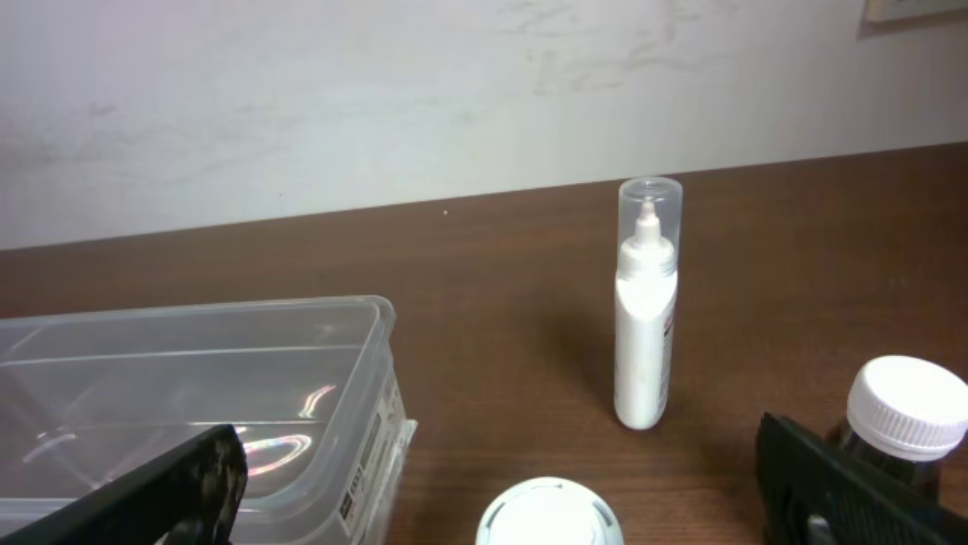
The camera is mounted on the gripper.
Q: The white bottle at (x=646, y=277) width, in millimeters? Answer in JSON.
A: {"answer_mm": 28}
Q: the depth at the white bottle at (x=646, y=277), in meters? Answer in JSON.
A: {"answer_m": 0.246}
